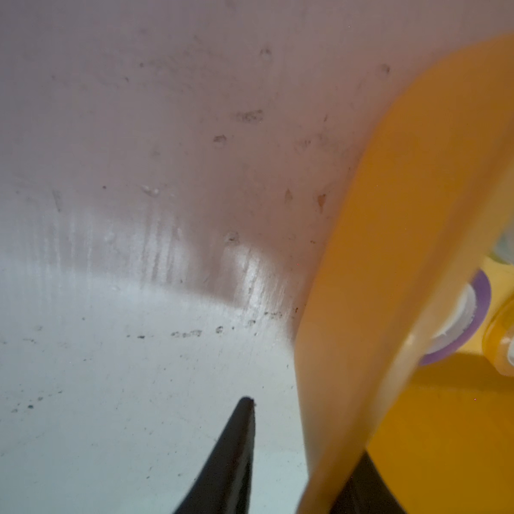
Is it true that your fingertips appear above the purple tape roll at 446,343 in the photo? no
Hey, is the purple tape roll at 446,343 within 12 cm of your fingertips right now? yes
